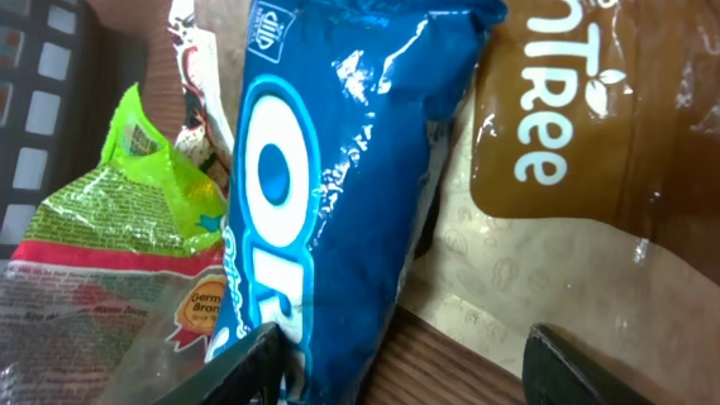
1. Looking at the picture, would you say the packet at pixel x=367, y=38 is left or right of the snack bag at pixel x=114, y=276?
right
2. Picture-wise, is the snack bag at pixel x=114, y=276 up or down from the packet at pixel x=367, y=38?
down
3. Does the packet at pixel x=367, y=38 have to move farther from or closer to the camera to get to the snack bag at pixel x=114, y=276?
farther
